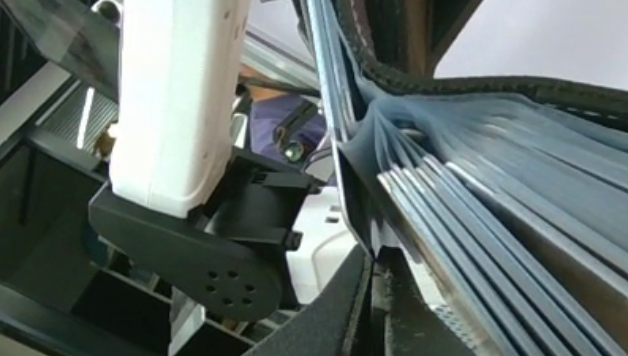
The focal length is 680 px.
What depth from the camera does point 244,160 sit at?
0.45 metres

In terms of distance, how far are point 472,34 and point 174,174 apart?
37.4cm

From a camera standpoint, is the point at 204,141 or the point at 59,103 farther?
the point at 59,103

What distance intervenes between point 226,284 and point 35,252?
4439 millimetres

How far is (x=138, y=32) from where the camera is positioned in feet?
1.14

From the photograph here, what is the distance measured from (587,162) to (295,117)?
0.69 meters

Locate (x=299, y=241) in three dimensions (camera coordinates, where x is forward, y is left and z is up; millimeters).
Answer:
(409, 7, -37)

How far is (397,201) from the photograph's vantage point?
4.09 inches

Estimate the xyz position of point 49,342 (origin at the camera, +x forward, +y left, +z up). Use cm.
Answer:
(403.0, 145.8, -92.1)

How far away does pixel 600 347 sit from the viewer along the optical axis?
0.286ft

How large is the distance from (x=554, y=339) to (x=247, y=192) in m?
0.36

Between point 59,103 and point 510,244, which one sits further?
point 59,103

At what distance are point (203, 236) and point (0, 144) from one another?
4414mm

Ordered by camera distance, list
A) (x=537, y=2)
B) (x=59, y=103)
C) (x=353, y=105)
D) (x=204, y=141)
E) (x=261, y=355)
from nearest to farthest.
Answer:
1. (x=261, y=355)
2. (x=353, y=105)
3. (x=204, y=141)
4. (x=537, y=2)
5. (x=59, y=103)

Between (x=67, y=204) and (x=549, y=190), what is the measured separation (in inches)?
192.76

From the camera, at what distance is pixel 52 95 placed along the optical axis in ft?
15.26

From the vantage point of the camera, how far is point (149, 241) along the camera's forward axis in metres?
0.42

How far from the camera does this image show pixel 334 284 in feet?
0.39

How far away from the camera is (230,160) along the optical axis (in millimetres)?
441

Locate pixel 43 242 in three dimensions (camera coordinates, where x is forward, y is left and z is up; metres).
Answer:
(4.559, 1.687, -0.410)

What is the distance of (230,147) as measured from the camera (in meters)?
0.42

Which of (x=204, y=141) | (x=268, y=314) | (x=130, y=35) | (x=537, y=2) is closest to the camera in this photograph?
(x=130, y=35)
